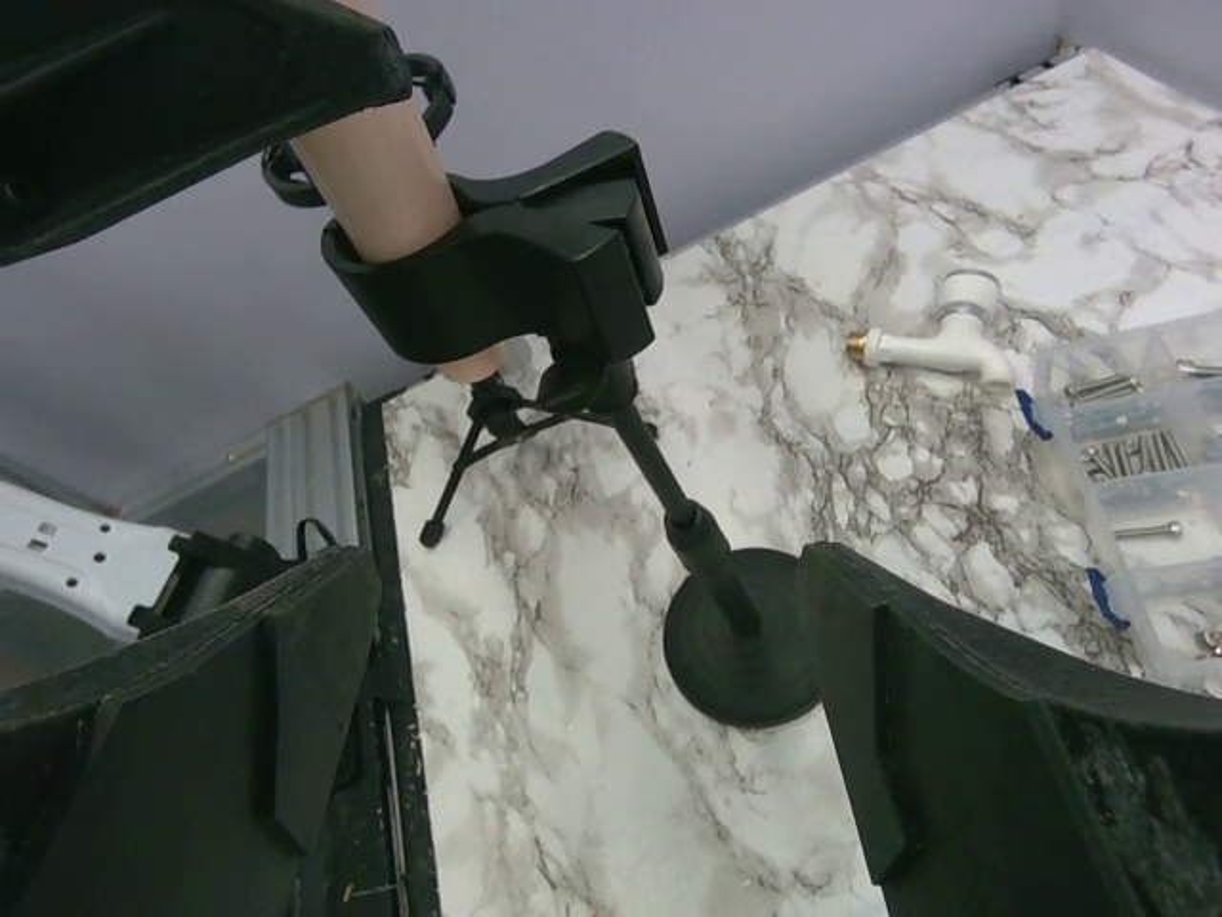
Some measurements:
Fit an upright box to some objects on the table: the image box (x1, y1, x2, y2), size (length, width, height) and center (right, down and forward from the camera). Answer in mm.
1. white pipe fitting: [846, 271, 1014, 388]; [103, 72, 36]; [222, -87, 509] mm

